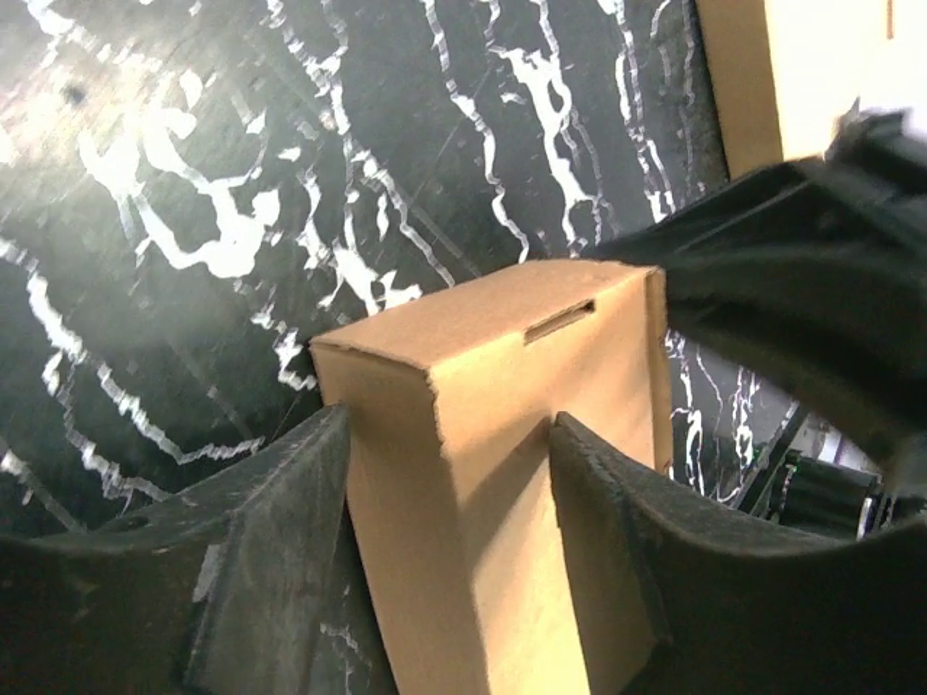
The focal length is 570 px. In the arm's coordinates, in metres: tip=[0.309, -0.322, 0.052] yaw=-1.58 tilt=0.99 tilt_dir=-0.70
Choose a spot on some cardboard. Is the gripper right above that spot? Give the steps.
Cardboard: at (455, 380)
Where the gripper would land: (446, 423)
Error right in the picture ~ -0.015 m
Error up in the picture ~ 0.017 m
Picture right, in the arm's axes = (cos(yaw), sin(yaw)) = (cos(-1.58), sin(-1.58)) = (-0.009, -1.000)
Picture up, in the arm's axes = (-sin(yaw), cos(yaw)) = (1.000, -0.009)
Move = error right * picture right + error up * picture up = -0.015 * (-0.009, -1.000) + 0.017 * (1.000, -0.009) = (0.017, 0.015) m
Target = tip + move = (0.309, -0.322) + (0.017, 0.015) = (0.326, -0.307) m
Distance to move = sqrt(0.017**2 + 0.015**2) = 0.023 m
Lined up (within 0.02 m)? 0.023 >= 0.02, so no
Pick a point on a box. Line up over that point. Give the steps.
Box: at (790, 61)
Where the gripper would land: (446, 423)
Error right in the picture ~ 0.233 m
Error up in the picture ~ 0.140 m
Picture right, in the arm's axes = (cos(yaw), sin(yaw)) = (cos(-1.58), sin(-1.58)) = (-0.009, -1.000)
Picture up, in the arm's axes = (-sin(yaw), cos(yaw)) = (1.000, -0.009)
Move = error right * picture right + error up * picture up = 0.233 * (-0.009, -1.000) + 0.140 * (1.000, -0.009) = (0.138, -0.234) m
Target = tip + move = (0.309, -0.322) + (0.138, -0.234) = (0.447, -0.556) m
Distance to move = sqrt(0.138**2 + (-0.234)**2) = 0.272 m
Lined up before moving (within 0.02 m)? 0.272 >= 0.02, so no
